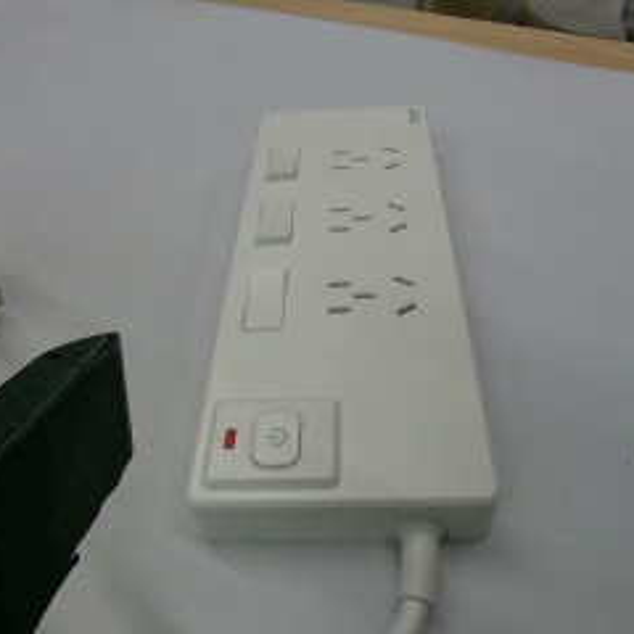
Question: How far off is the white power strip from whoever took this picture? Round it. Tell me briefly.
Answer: Looks like 16 centimetres.

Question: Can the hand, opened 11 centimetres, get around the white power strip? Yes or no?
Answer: yes

